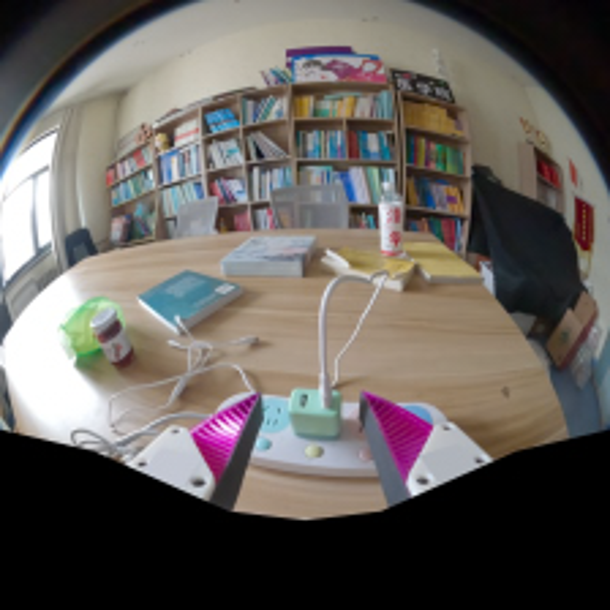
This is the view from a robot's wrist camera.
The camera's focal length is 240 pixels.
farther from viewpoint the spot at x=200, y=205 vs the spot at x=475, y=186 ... The spot at x=200, y=205
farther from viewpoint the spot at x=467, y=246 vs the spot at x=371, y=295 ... The spot at x=467, y=246
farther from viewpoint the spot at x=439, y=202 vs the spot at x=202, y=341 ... The spot at x=439, y=202
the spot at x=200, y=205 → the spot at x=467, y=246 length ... 2.28 metres
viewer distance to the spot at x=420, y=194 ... 1.61 metres
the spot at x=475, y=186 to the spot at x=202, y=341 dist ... 2.06 metres
